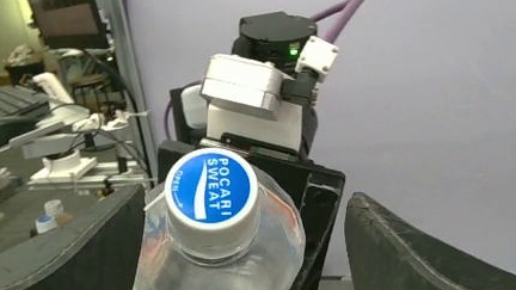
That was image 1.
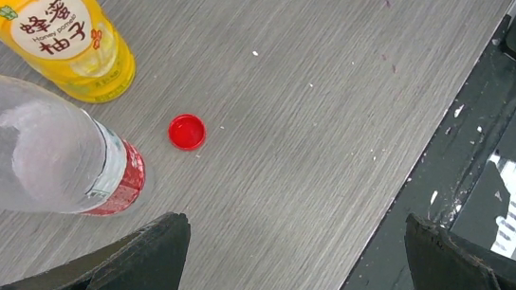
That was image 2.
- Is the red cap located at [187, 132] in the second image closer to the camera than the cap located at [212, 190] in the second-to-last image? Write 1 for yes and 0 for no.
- 0
